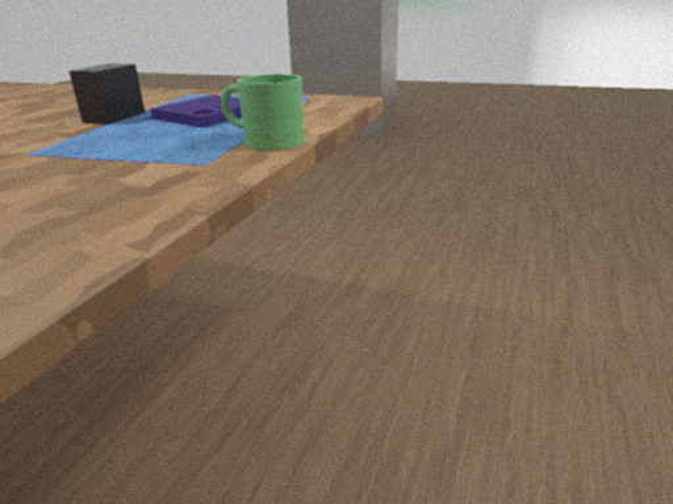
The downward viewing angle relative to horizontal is 27°.
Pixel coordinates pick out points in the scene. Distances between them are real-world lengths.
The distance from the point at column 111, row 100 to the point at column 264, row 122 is 30.8 centimetres.
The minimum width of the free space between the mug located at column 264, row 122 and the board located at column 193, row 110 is 7.2 centimetres.
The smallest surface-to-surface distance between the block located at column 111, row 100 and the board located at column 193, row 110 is 4.2 centimetres.
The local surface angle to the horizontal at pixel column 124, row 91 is 90°.
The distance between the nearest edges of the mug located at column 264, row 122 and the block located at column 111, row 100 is 21.6 centimetres.
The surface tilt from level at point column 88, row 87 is 90°.
